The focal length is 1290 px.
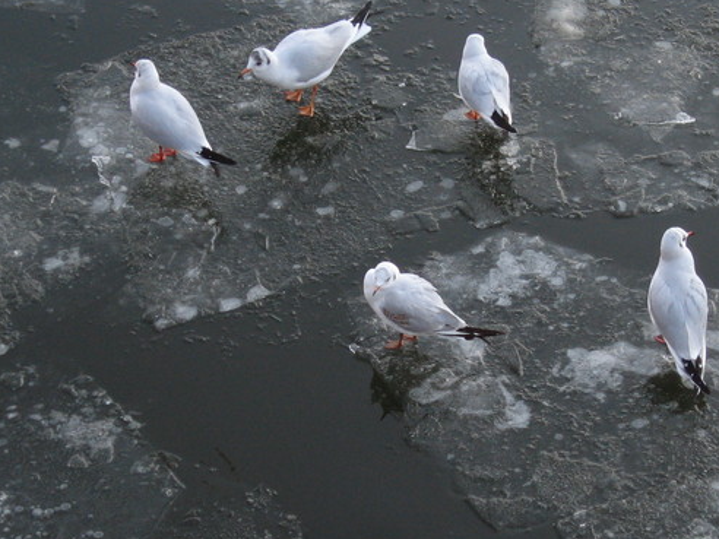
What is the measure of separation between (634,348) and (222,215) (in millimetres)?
1922

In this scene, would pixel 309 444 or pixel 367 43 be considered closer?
pixel 309 444

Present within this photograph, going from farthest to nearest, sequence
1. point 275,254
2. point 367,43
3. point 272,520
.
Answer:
point 367,43 > point 275,254 > point 272,520

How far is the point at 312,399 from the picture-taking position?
509cm

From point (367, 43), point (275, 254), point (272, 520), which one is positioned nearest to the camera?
point (272, 520)

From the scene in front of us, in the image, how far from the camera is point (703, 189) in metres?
5.91

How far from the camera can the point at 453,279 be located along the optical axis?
553 cm

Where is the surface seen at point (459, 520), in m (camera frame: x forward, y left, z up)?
(4.67, -0.37, -0.92)

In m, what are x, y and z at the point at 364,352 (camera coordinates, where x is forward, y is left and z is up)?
(5.27, -0.02, -0.34)

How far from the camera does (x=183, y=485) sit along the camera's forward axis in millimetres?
4791

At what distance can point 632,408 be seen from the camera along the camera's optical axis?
5042 millimetres

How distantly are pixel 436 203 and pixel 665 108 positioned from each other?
132cm

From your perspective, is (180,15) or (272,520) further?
(180,15)

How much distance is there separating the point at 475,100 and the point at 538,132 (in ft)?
1.31

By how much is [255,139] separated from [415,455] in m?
2.01

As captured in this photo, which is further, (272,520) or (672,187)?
(672,187)

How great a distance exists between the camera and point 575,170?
19.7ft

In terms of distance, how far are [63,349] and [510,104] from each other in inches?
97.1

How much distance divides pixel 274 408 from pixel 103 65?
2424 millimetres

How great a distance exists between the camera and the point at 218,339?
17.4ft

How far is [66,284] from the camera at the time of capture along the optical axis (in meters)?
5.56

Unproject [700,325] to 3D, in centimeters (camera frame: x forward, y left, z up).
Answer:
(499, -133, -22)

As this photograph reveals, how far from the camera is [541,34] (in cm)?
674
